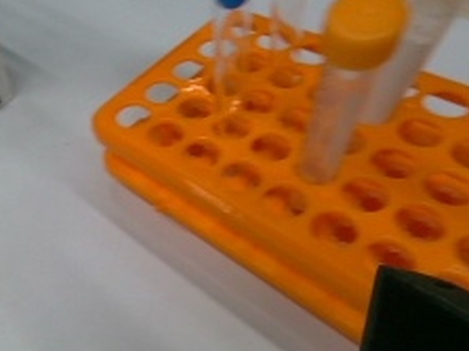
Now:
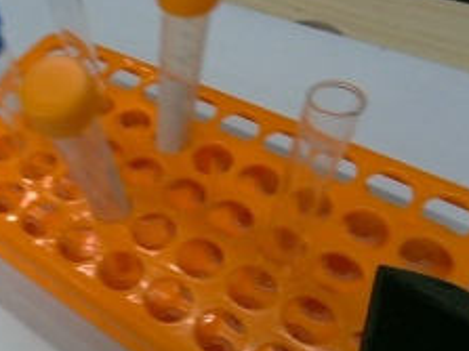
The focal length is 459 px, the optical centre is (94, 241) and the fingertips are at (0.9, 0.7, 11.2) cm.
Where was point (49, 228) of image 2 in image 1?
[244, 186]
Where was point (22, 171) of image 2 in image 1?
[215, 129]
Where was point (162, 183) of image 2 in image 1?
[368, 152]
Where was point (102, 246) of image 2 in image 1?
[308, 207]
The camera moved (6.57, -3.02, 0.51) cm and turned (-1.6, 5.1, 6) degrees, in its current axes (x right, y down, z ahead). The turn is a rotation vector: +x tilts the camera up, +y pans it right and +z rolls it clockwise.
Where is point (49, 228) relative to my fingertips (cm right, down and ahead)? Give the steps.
Match in image 1: (244, 186)
Lens distortion: small
Without the rotation = (244, 186) rotated by (1.6, -5.1, -6) degrees = (194, 161)
Parallax in x = 194 − 49 = 145 px
Pixels from centre = 194 − 94 = 100 px
Depth = (focal length × move right − pixels from centre × move ahead) / parallax = (459 × 6.57 − 100 × 0.51) / 145 = (3015.63 − 51) / 145 = 2964.63 / 145 = 20.4 cm
Right of the camera = (x − centre x) × depth / focal length = (49 − 94) × 20.4 / 459 = -2.0 cm
Down from the camera = (y − centre y) × depth / focal length = (228 − 241) × 20.4 / 459 = -0.6 cm
From the fingertips = (right, down, depth) − fingertips = (-2.0, -0.6, 20.4) − (0.9, 0.7, 11.2) = (-2.9, -1.3, 9.2) cm
If I closed now, would that point be between the fingertips? no
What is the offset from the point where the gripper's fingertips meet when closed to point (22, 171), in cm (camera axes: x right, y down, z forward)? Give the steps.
Match in image 1: (215, 129)
Lens distortion: small
Without the rotation = (215, 129) rotated by (1.6, -5.1, -6) degrees = (160, 108)
Parallax in x = 160 − 22 = 138 px
Pixels from centre = 160 − 94 = 66 px
Depth = (focal length × move right − pixels from centre × move ahead) / parallax = (459 × 6.57 − 66 × 0.51) / 138 = (3015.63 − 33.66) / 138 = 2981.97 / 138 = 21.6 cm
Right of the camera = (x − centre x) × depth / focal length = (22 − 94) × 21.6 / 459 = -3.4 cm
Down from the camera = (y − centre y) × depth / focal length = (171 − 241) × 21.6 / 459 = -3.3 cm
From the fingertips = (right, down, depth) − fingertips = (-3.4, -3.3, 21.6) − (0.9, 0.7, 11.2) = (-4.3, -4.0, 10.4) cm
If I closed now, would that point be between the fingertips? no
